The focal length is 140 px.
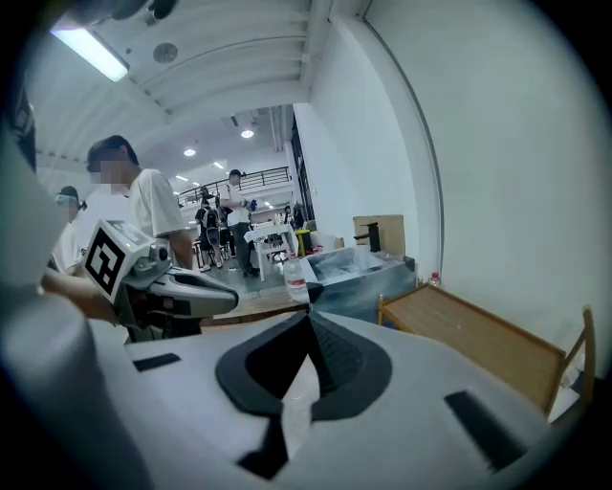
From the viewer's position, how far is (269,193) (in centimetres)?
614.2

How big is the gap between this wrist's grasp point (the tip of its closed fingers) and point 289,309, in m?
1.47

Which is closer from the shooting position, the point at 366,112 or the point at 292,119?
the point at 366,112

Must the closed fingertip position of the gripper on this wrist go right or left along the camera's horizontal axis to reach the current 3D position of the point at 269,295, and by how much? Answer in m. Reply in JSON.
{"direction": "left", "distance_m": 0.462}

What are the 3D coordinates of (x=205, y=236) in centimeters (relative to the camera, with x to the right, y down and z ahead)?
(-235.3, -7.3, 287.7)

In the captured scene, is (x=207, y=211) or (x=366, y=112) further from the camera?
(x=207, y=211)

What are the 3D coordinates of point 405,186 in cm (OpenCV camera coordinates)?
(46.5, -25.7, 58.8)

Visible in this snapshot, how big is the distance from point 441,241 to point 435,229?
0.07 meters

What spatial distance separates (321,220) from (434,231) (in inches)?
78.03

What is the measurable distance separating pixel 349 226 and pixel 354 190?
0.37 m

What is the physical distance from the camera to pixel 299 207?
209.96 inches

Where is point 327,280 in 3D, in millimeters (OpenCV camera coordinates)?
(77, 165, 567)

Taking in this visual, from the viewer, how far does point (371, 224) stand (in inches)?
31.26

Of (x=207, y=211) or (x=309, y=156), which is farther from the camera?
(x=207, y=211)

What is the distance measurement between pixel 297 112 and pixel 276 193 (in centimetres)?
393.6

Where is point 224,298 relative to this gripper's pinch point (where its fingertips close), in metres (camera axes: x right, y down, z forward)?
(-0.094, 0.017, 0.046)

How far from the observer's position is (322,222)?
8.167 ft

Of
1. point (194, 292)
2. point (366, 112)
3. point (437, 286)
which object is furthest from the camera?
point (366, 112)

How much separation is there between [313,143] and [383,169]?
169.7 centimetres

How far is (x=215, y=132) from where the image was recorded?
13.384 feet

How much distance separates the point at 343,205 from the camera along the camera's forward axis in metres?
1.43

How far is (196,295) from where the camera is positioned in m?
0.13

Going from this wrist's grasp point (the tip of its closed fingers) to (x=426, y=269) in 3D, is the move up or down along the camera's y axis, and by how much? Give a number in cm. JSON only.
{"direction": "down", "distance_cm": 9.5}

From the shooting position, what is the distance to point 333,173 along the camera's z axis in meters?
1.50

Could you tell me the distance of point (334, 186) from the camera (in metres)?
1.57

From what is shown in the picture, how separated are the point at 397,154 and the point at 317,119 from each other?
1.47m

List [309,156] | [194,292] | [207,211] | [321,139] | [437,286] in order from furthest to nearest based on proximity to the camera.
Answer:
[207,211]
[309,156]
[321,139]
[437,286]
[194,292]
